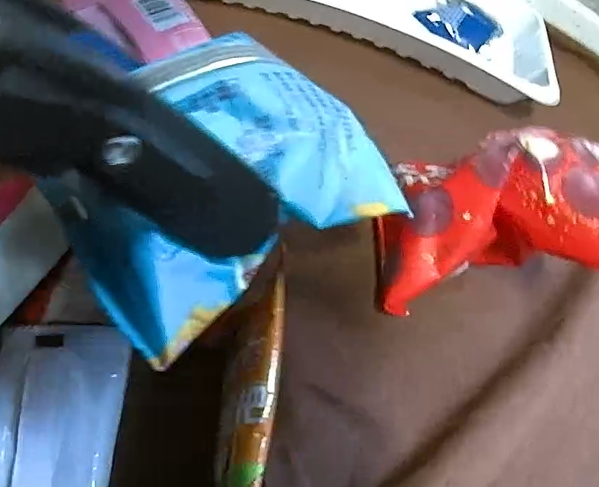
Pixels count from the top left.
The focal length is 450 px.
* **nearer to lens (the point at (545, 399) / the point at (286, 459)):** point at (286, 459)
* **camera-to-point at (48, 408) distance (cm):** 8.6
* **shallower of the point at (513, 113) and the point at (315, 431):** point at (315, 431)
* **range to the point at (199, 430) (cm):** 11.1
